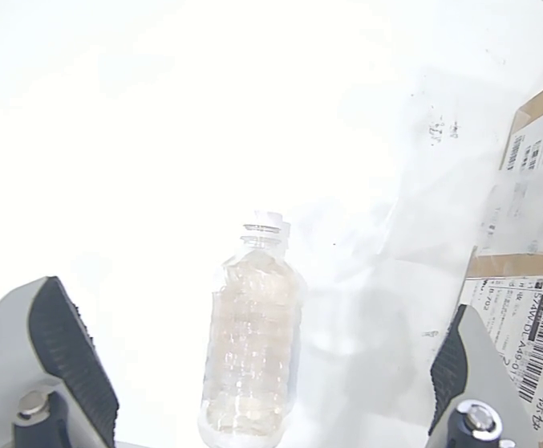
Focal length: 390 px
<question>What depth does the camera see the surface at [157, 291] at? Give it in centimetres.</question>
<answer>From the viewpoint of this photo, the surface at [157, 291] is 32.7 centimetres away.</answer>
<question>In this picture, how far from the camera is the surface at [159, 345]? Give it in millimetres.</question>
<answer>From the viewpoint of this photo, the surface at [159, 345] is 323 millimetres away.</answer>
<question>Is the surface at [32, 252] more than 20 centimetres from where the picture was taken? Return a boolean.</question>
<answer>true</answer>
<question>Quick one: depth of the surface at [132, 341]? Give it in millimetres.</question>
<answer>From where the picture was taken, the surface at [132, 341] is about 324 millimetres away.</answer>
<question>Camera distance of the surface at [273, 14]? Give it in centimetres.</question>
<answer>From the viewpoint of this photo, the surface at [273, 14] is 34.4 centimetres away.</answer>
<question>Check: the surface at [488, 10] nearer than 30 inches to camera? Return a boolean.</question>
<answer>true</answer>
